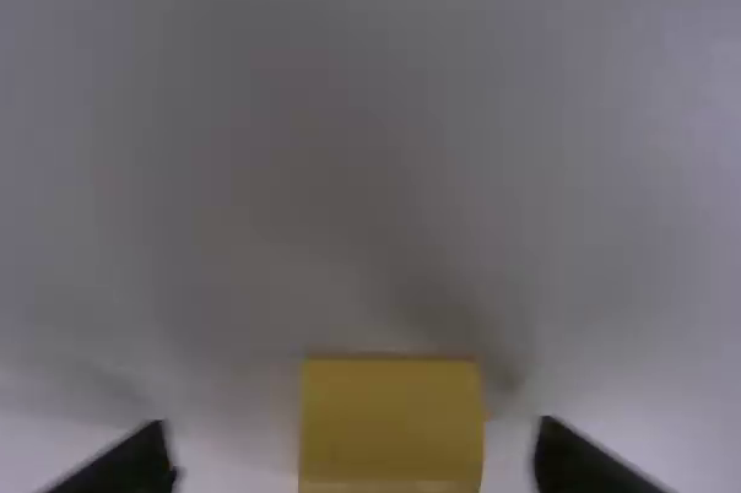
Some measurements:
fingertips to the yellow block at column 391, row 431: 1.6 cm
